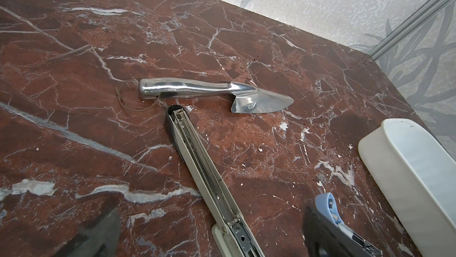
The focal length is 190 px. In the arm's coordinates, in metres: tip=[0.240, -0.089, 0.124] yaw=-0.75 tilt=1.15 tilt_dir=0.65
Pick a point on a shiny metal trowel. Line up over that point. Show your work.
Shiny metal trowel: pixel (254, 100)
Spot straight below the gripper: (165, 242)
Error right in the image ≈ 0.121 m
Error up in the image ≈ 0.188 m
Image right, in the arm's axes = (cos(yaw), sin(yaw)) = (cos(-0.75), sin(-0.75)) = (0.732, -0.682)
Image up, in the arm's axes = (-sin(yaw), cos(yaw)) = (0.682, 0.732)
Move = error right * image right + error up * image up = 0.121 * (0.732, -0.682) + 0.188 * (0.682, 0.732) = (0.217, 0.055) m
Goal = tip + move = (0.240, -0.089) + (0.217, 0.055) = (0.457, -0.034) m
Length of the move = sqrt(0.217^2 + 0.055^2) = 0.224 m
Lined up already (within 0.02 m)? 0.224 >= 0.02, so no
